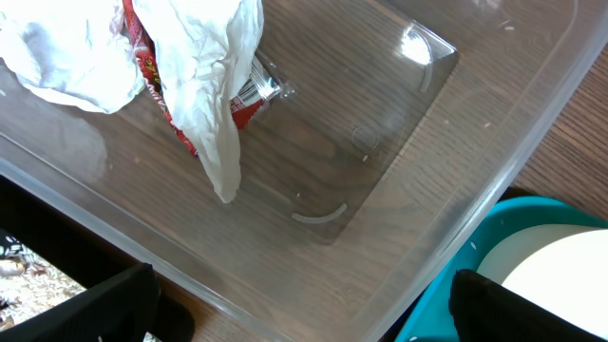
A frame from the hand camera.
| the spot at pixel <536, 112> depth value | 7.8 in. |
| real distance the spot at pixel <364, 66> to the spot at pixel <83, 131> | 7.9 in. |
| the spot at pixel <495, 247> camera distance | 7.9 in. |
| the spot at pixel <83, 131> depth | 8.6 in. |
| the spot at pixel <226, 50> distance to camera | 6.6 in. |
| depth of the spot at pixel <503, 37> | 7.6 in. |
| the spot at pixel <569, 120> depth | 7.8 in. |
